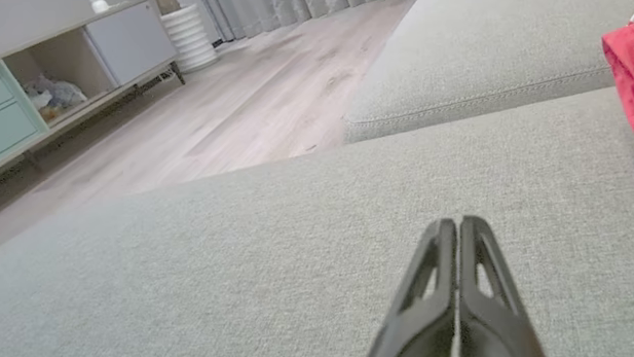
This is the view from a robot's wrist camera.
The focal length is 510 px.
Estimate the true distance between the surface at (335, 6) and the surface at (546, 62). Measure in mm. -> Straight line: 3465mm.
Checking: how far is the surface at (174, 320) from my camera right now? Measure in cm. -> Close to 31.2cm.
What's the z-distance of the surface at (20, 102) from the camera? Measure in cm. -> The depth is 237.0cm.
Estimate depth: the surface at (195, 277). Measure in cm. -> It's 34.4cm away.
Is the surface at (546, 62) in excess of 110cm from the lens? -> no
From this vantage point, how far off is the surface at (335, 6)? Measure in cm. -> About 382.0cm from the camera.
